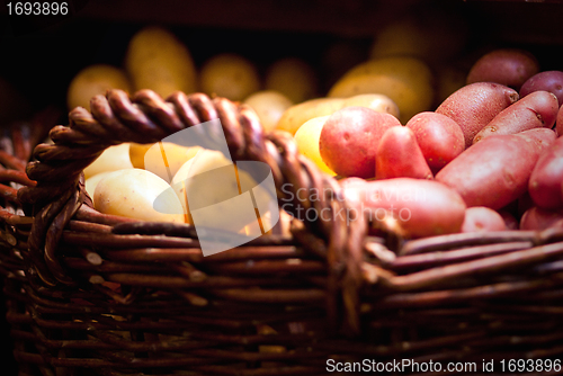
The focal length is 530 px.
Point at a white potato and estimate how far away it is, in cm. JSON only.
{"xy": [167, 159], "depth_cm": 48.1}
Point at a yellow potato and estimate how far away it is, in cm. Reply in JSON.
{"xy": [391, 83], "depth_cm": 56.7}
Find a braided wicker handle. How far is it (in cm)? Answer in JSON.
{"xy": [157, 127], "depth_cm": 29.8}
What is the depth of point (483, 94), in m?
0.469
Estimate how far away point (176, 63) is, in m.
0.652
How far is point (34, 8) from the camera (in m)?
0.579
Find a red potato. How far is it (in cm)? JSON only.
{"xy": [409, 204], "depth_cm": 32.6}
